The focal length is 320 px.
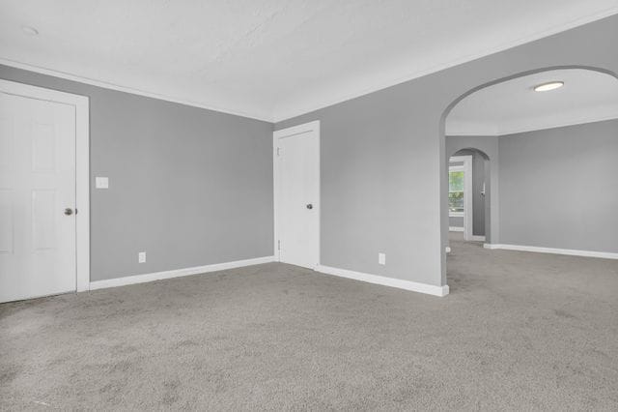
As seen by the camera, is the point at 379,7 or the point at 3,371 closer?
the point at 3,371

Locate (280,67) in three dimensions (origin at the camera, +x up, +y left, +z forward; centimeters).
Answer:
(152, 31, 350)

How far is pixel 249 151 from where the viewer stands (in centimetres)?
473

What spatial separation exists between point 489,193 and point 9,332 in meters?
7.41

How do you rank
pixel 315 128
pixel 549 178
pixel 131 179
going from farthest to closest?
pixel 549 178
pixel 315 128
pixel 131 179

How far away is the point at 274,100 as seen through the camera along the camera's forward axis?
4.56 meters

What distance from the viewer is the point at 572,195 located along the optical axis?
5.71 m

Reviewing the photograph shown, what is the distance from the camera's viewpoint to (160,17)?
8.28 feet

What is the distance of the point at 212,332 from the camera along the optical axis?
2289 millimetres

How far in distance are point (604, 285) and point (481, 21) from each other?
3.18 metres

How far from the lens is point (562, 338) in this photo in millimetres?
2152

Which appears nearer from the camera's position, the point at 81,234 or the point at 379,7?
the point at 379,7

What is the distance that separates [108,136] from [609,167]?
7.50m

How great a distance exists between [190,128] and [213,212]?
114 centimetres

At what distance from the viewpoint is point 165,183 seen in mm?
3916

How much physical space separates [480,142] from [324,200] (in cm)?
418

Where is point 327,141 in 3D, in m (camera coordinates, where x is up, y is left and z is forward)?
(0.85, -0.25, 4.23)

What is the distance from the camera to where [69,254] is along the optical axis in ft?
10.8

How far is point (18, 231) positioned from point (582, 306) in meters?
5.24

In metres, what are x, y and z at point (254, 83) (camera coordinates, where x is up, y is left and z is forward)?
(1.52, 0.68, 3.97)

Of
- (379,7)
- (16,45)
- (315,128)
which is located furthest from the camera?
(315,128)

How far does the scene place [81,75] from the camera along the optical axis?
3.32 metres

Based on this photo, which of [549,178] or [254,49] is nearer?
[254,49]
